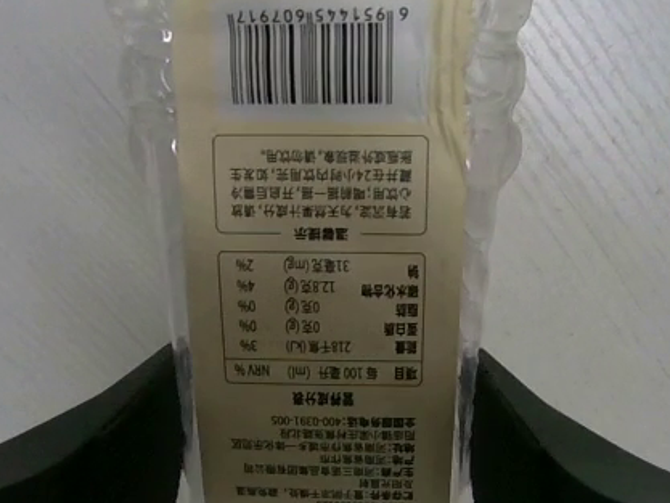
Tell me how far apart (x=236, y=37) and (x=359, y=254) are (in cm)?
4.3

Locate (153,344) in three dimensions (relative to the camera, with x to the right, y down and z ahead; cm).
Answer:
(-5.8, 3.0, 20.4)

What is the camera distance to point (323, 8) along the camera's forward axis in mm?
108

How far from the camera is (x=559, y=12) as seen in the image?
0.560 feet

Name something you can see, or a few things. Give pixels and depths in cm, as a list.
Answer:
- yellowish-labelled plastic bottle [320,130]: 11.0 cm

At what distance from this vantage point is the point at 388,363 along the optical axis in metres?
0.12

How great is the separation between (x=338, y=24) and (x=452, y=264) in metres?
0.05

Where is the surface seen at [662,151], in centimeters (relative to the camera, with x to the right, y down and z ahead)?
(9.5, -2.9, 17.8)

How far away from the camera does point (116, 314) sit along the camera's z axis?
0.20 metres

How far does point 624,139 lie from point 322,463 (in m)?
0.13

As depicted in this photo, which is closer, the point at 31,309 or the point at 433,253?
the point at 433,253

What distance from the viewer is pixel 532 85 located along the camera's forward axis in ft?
0.58

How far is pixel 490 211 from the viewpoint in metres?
0.19

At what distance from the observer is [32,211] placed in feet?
0.64

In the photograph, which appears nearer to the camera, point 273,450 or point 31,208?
point 273,450

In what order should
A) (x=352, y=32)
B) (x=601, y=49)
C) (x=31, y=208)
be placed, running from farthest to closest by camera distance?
1. (x=31, y=208)
2. (x=601, y=49)
3. (x=352, y=32)

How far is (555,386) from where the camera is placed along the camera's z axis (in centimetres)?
19.9

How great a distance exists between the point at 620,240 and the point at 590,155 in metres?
0.03
